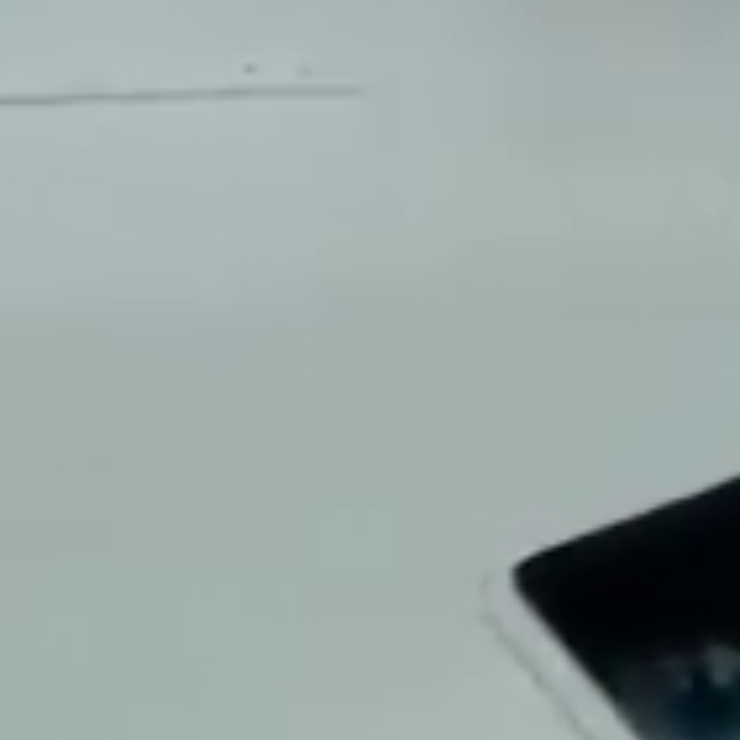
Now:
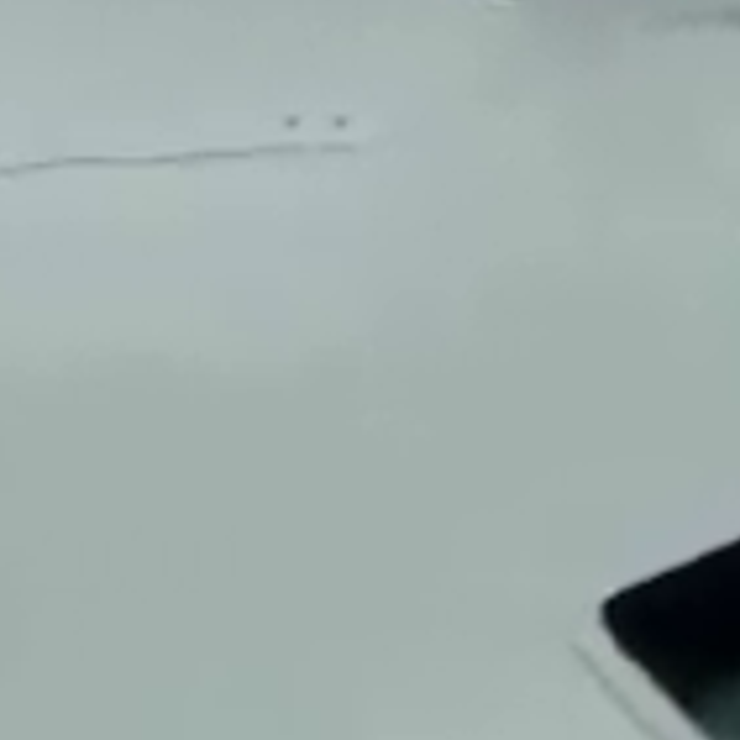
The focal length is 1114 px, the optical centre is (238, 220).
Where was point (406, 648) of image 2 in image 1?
[323, 602]
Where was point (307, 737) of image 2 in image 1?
[213, 688]
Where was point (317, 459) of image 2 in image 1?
[249, 408]
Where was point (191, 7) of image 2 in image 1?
out of view
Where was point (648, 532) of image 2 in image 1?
[582, 494]
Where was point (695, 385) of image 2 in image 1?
[645, 346]
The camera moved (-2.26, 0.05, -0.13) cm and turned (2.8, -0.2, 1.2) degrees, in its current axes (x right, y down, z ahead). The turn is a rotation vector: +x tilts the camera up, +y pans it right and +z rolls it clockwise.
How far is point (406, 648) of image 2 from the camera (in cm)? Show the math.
Same point in image 1: (323, 602)
Lens distortion: too large to triangulate
Estimated depth ≈ 32.8 cm
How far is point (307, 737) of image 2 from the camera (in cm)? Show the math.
Same point in image 1: (213, 688)
Lens distortion: too large to triangulate
Estimated depth ≈ 29.1 cm
